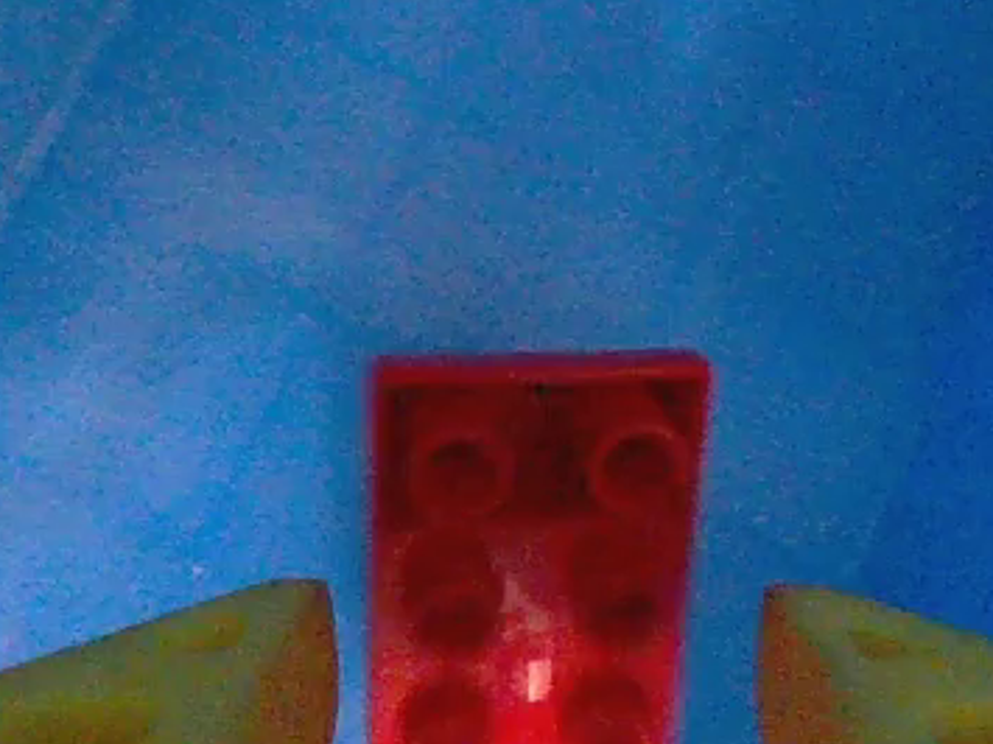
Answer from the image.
The distance between the lens and the red lego near (532, 474) is 10.9 centimeters.
The lateral and vertical move bringing the gripper in line with the red lego near (532, 474) is 0.1 centimeters left and 0.3 centimeters up.
